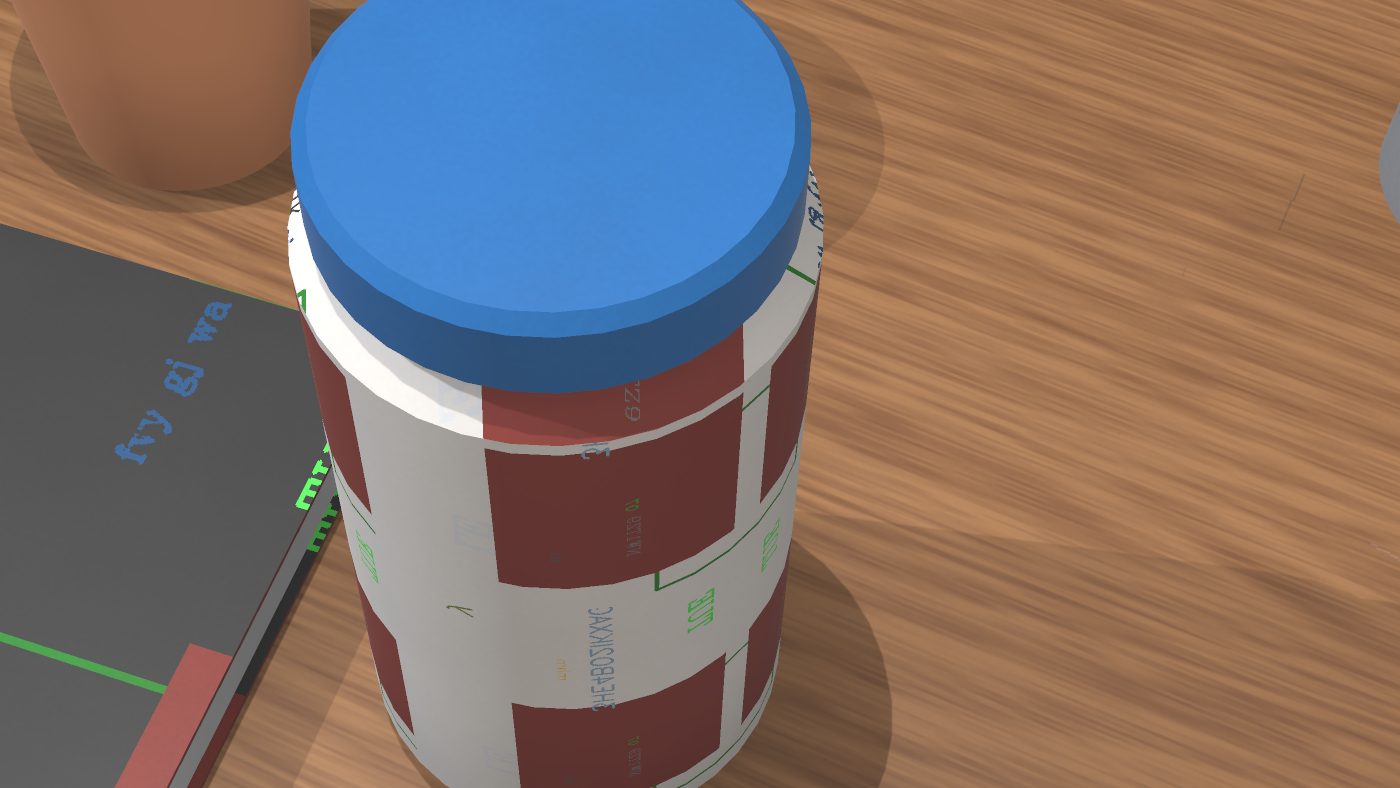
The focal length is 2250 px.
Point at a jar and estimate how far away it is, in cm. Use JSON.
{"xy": [562, 371], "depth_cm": 25.4}
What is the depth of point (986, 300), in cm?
42.0
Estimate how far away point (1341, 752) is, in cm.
37.0
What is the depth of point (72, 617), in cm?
36.1
